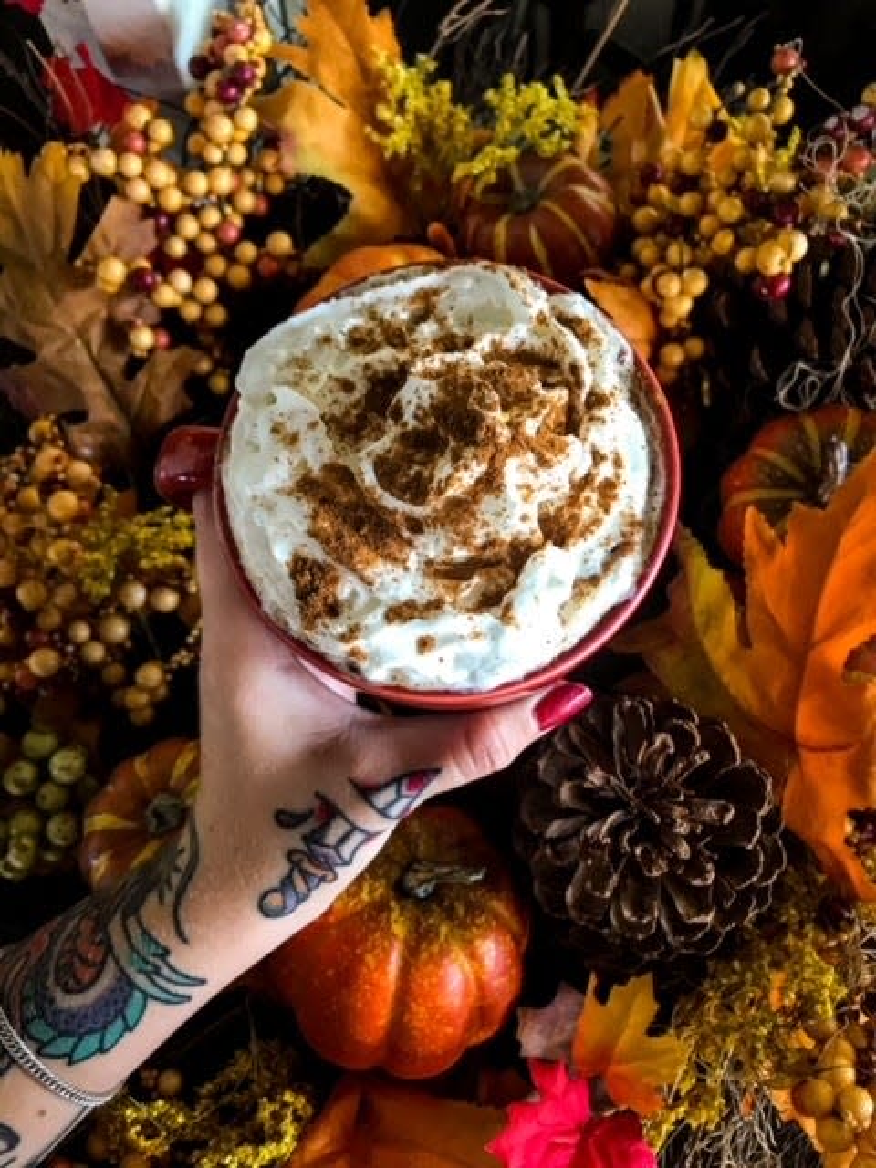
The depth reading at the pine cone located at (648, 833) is 56.2 cm.
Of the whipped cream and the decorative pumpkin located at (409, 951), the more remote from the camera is the decorative pumpkin.
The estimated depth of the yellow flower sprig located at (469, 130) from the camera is 63.0 cm.
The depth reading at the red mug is 51.6 cm.
